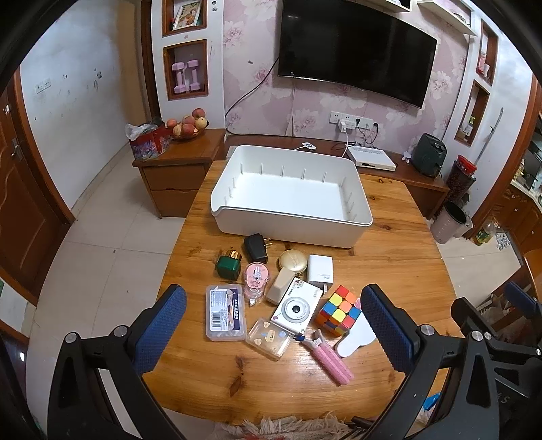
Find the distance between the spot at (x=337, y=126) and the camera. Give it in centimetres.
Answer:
It's roughly 130.2 cm from the lens.
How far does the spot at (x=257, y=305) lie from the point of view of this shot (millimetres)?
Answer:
Depth: 327 mm.
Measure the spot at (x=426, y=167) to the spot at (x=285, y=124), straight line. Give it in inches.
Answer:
Close to 43.1 in.
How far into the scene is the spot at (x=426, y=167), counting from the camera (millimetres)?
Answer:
1184 mm.
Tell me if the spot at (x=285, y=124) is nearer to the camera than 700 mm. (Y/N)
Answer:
N
